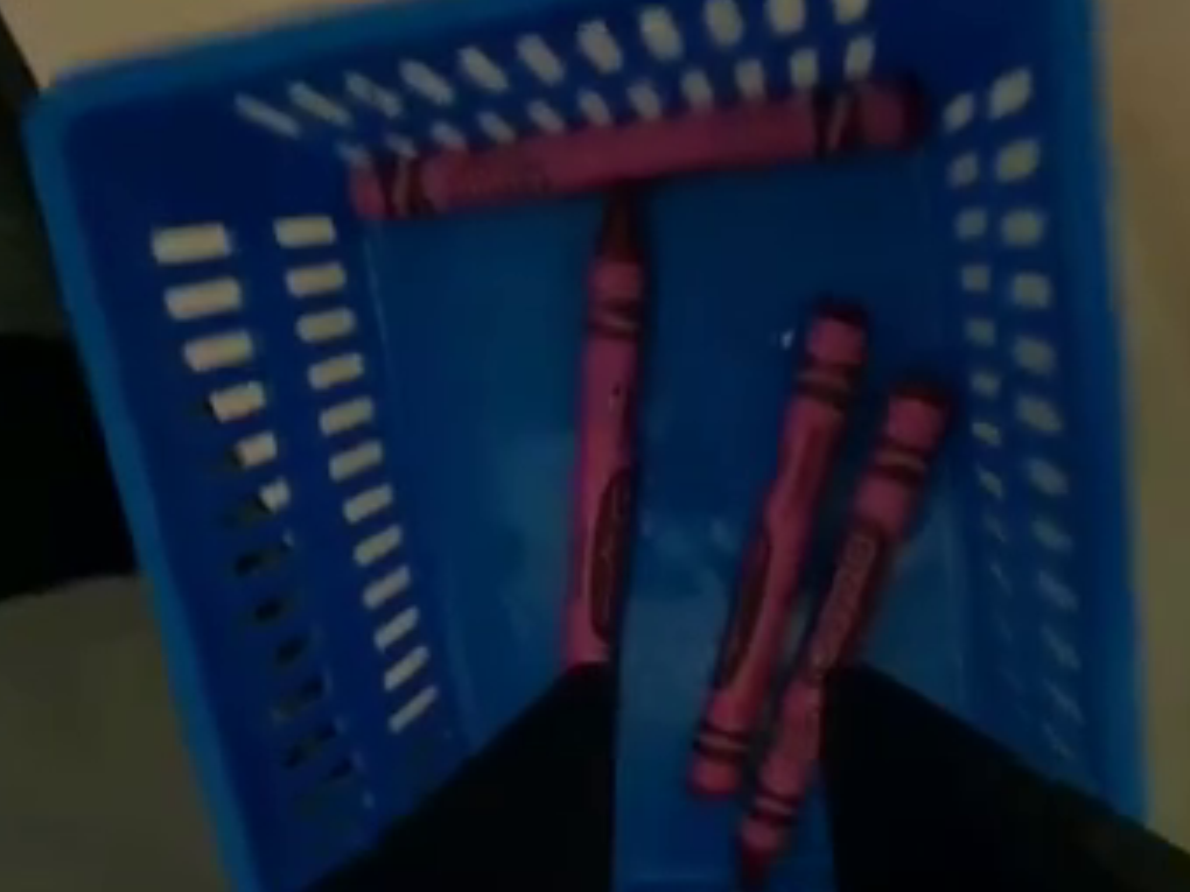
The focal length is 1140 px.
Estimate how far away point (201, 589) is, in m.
0.14
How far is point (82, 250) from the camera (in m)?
0.13
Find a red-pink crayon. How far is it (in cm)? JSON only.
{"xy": [831, 365], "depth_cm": 16.5}
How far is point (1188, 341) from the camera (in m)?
0.16
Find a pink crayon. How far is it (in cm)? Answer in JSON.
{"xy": [915, 418], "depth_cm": 16.2}
